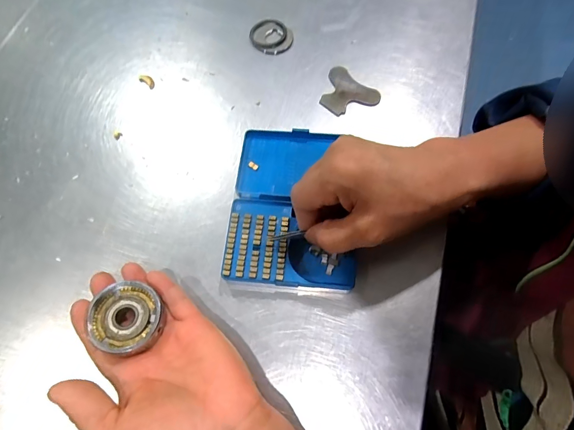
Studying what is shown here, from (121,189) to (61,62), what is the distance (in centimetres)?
18.3

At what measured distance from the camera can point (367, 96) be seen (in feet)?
1.193

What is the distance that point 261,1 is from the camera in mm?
416

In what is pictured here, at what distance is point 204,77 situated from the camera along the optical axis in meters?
0.382

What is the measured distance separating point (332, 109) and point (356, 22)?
11.7 centimetres

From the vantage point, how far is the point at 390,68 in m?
0.384

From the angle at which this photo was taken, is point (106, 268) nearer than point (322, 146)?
Yes

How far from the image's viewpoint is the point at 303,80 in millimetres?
375

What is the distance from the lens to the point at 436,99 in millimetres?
371

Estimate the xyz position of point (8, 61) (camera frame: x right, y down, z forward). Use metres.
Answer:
(-0.308, -0.170, 0.399)

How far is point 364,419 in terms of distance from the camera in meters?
0.275

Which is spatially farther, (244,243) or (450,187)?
(244,243)

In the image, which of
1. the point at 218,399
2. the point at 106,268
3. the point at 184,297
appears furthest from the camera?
the point at 106,268

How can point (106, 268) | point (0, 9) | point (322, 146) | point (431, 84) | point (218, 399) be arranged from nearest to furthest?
point (218, 399), point (106, 268), point (322, 146), point (431, 84), point (0, 9)

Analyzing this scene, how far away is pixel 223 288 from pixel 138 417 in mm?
114

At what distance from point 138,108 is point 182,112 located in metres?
0.047

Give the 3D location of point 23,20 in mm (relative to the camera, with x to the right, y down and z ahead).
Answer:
(-306, -226, 420)

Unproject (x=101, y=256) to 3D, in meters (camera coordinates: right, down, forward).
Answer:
(-0.158, 0.035, 0.307)

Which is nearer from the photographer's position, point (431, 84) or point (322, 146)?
point (322, 146)

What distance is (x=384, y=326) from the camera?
289 mm

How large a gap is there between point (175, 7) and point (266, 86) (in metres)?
0.161

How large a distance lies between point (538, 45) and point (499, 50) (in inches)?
6.22

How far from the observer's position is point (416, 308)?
0.291 meters
